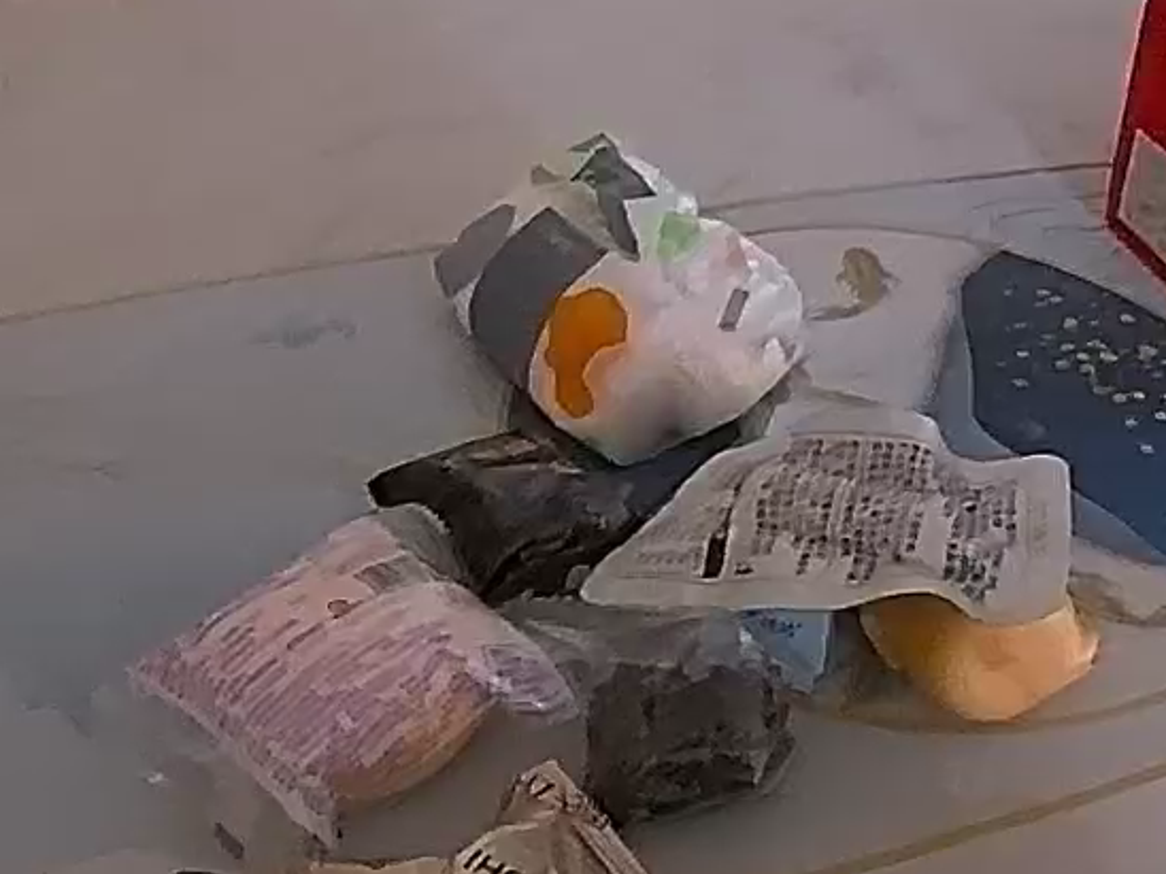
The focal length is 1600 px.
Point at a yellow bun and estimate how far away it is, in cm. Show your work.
Location: (979, 664)
Opposite edges: (881, 662), (1092, 662)
Span in pixels = 1092 - 881 = 211 px
Real span ≈ 4.9 cm
Distance = focal length * real span / span in pixels = 1600 * 4.9 / 211 = 37.2 cm
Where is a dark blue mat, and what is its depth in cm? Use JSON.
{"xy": [1120, 405], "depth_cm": 47.9}
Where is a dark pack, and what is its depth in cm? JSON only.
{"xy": [677, 728], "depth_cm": 34.0}
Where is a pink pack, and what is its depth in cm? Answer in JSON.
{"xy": [332, 685], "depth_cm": 32.0}
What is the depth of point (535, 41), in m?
0.65
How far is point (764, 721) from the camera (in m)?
0.34
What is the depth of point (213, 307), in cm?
48.1
